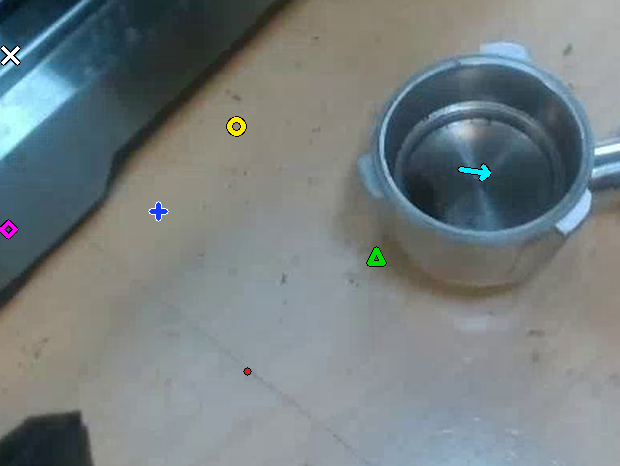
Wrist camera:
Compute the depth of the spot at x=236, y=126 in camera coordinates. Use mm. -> 305 millimetres
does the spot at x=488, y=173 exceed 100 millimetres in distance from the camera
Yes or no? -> Yes
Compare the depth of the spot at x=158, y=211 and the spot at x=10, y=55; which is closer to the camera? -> The spot at x=10, y=55
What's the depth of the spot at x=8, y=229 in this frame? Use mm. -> 257 millimetres
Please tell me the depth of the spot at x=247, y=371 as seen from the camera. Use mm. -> 275 millimetres
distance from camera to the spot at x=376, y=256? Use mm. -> 289 millimetres
